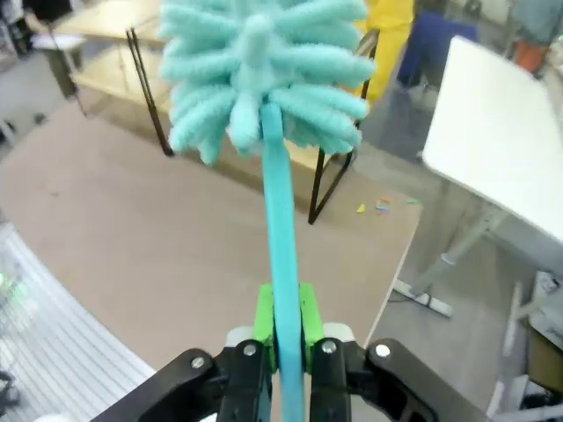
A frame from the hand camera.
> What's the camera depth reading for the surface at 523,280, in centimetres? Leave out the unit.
151.3
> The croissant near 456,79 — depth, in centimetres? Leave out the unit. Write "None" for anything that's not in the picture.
None
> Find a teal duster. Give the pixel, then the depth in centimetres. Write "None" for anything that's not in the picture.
264,70, 9.6 cm
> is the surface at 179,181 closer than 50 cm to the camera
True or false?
False
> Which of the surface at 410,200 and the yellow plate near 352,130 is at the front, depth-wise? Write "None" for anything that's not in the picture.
None
